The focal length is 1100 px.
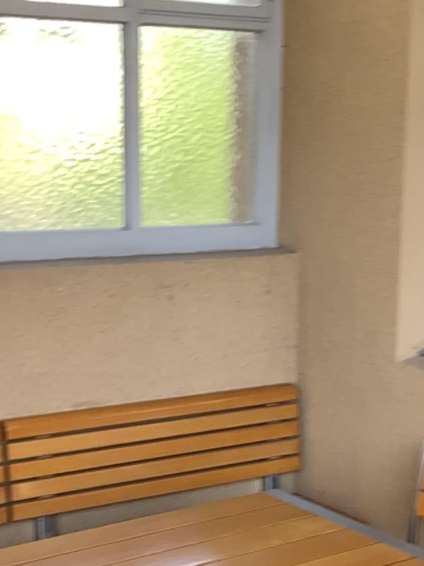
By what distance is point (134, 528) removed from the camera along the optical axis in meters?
2.61

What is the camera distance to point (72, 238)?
3492 mm

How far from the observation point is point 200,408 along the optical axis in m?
3.62

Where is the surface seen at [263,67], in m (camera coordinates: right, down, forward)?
(0.17, -0.73, 3.80)

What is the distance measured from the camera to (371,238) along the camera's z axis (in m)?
3.47

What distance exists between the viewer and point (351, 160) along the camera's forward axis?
3527 mm

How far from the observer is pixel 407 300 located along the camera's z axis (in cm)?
336

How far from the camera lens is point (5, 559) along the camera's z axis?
241 centimetres

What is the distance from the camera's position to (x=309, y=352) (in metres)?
3.78

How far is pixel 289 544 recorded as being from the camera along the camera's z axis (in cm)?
252
